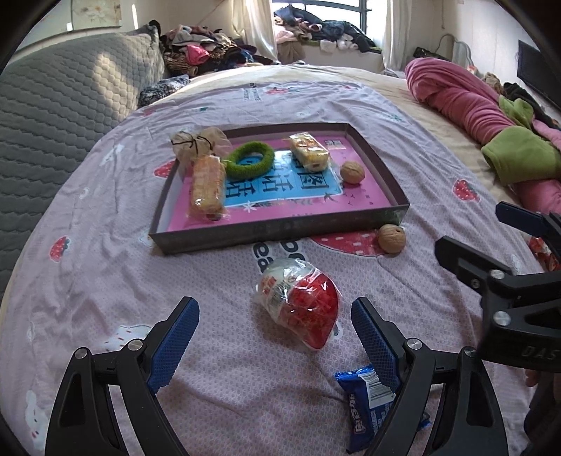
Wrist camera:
From the camera, how far is the blue snack wrapper at (368, 403)? Roughly is fine.

Roughly 0.10 meters.

What distance separates the spot at (308, 363) from the camera? Roughly is fine.

Roughly 0.15 meters.

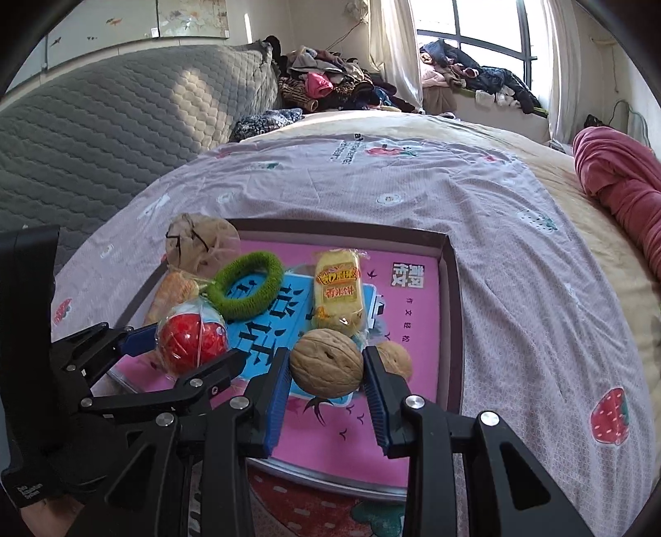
From the camera, how far is the walnut at (326, 362)? Roughly is fine.

Roughly 0.10 meters.

What distance separates the spot at (208, 318) from the camera? Roughly is fine.

Roughly 0.15 meters.

